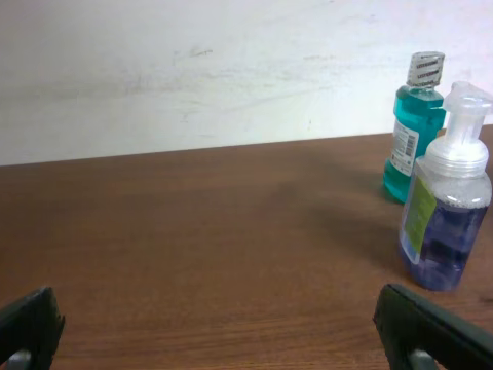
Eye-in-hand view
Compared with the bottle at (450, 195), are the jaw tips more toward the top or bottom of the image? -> bottom
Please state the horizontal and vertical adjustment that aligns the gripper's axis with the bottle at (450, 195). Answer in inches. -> right 7.2 inches, then down 2.0 inches
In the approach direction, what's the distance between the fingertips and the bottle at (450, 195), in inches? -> 6.4 inches
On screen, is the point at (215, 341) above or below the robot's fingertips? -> below
